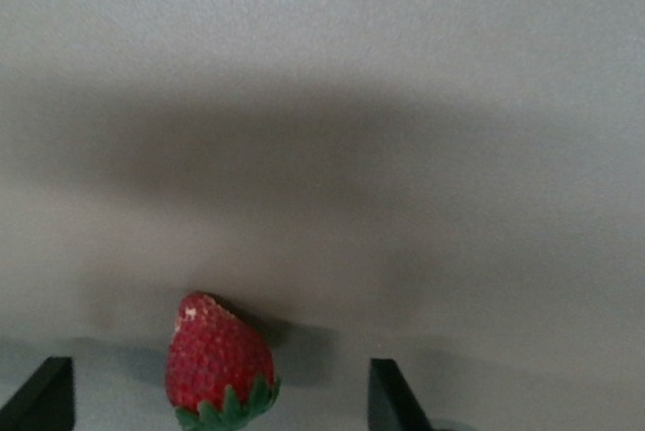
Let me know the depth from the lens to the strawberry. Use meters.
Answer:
around 0.132 metres
